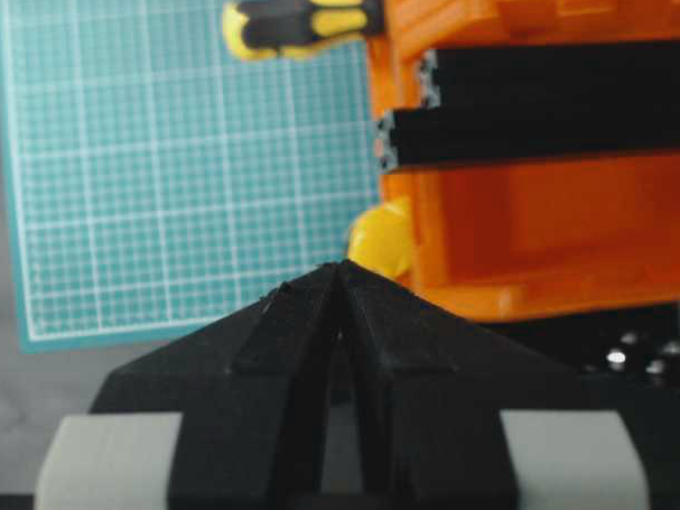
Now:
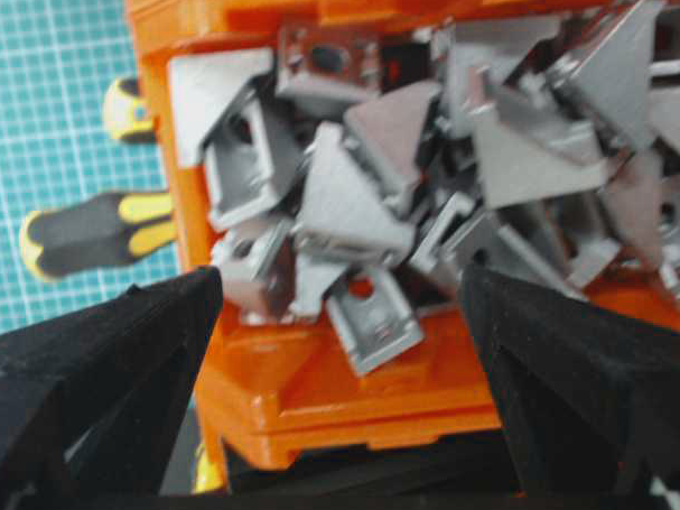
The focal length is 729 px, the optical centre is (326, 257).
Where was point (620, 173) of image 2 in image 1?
out of view
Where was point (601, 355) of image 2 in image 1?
on the gripper
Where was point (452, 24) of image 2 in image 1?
out of view
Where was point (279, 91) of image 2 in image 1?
out of view
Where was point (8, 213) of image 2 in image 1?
[157, 138]
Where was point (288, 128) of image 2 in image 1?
out of view
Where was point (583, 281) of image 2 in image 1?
out of view
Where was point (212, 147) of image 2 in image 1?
out of view
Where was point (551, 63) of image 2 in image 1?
out of view
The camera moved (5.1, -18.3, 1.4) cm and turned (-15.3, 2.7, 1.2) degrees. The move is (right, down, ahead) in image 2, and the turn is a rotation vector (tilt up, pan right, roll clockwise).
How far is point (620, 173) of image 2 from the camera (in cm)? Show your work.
Same point in image 1: out of view, so can't triangulate
Depth ~ 19.6 cm
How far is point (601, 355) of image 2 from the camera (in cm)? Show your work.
Same point in image 1: it moves with the camera, so can't triangulate
Depth ~ 9.1 cm
